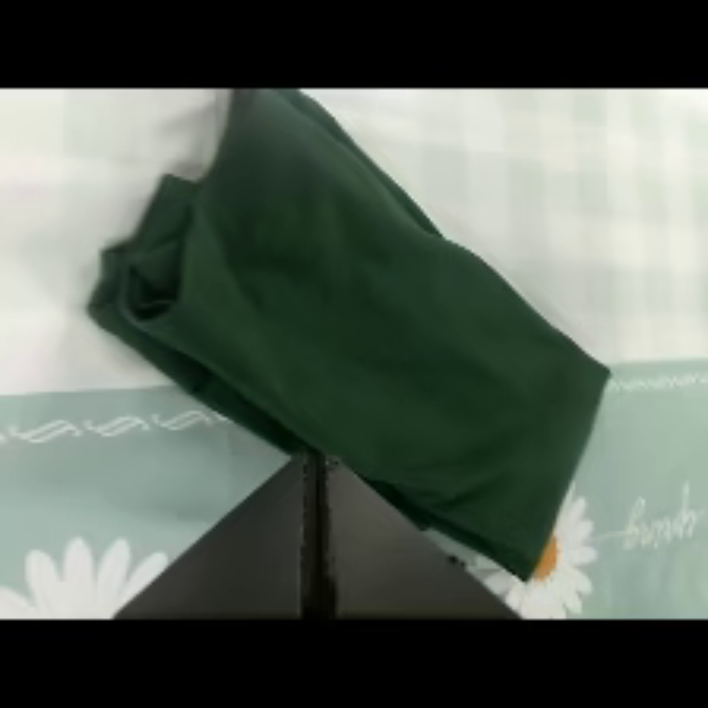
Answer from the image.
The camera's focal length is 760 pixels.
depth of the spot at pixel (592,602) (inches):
21.7
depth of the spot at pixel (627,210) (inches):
24.3
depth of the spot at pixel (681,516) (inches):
24.2
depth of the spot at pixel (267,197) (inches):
16.4
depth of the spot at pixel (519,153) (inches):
21.8
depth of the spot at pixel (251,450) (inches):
16.3
